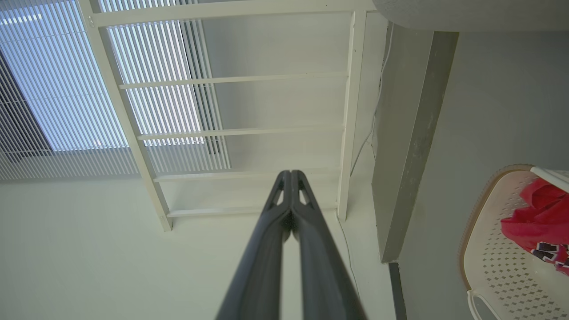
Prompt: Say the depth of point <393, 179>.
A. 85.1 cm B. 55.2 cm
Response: A. 85.1 cm

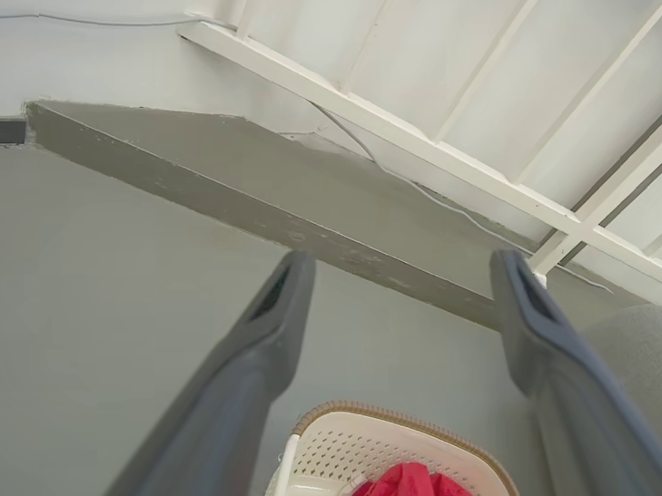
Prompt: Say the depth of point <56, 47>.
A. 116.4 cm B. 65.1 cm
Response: B. 65.1 cm

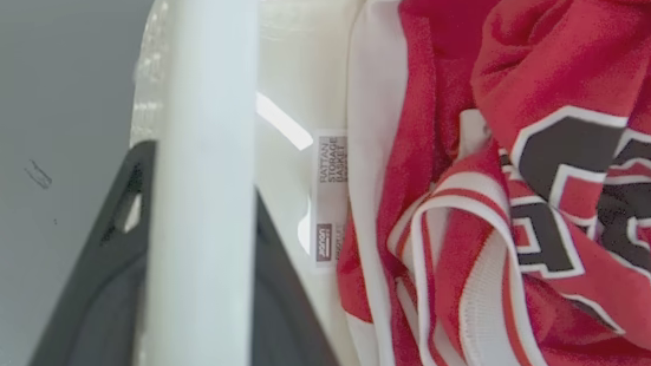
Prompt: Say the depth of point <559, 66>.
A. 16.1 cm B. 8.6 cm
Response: A. 16.1 cm

